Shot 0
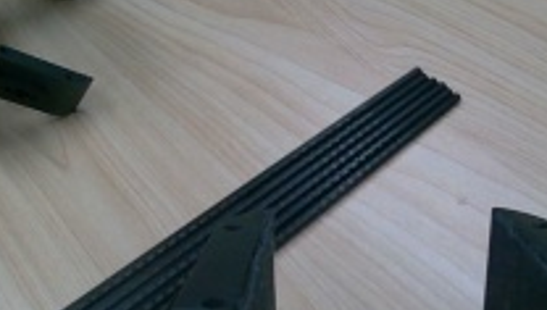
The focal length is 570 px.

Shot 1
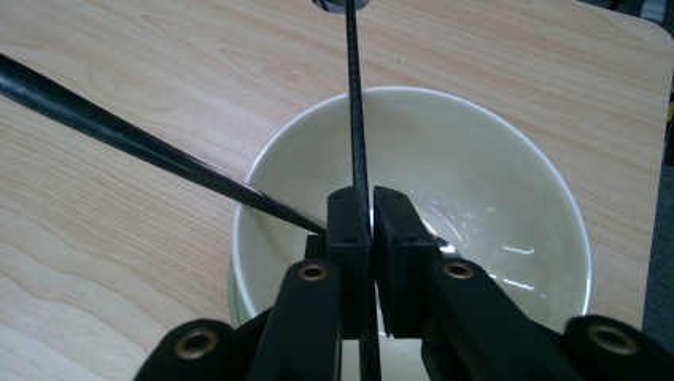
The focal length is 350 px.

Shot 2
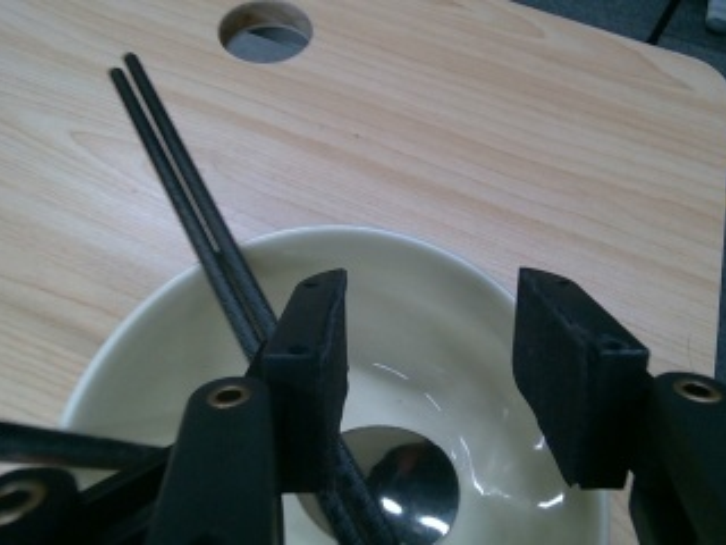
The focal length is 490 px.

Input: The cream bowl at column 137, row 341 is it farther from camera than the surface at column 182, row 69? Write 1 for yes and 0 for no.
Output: 0
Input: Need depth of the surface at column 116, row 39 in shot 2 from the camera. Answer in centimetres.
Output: 26.1
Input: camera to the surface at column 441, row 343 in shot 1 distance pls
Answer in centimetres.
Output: 6.9
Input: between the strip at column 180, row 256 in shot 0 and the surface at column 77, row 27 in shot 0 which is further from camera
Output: surface at column 77, row 27 in shot 0
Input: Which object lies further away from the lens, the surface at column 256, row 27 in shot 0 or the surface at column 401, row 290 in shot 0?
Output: surface at column 256, row 27 in shot 0
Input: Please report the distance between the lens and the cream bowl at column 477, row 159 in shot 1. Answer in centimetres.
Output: 15.2
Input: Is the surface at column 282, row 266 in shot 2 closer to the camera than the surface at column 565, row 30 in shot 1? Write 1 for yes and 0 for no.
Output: 1
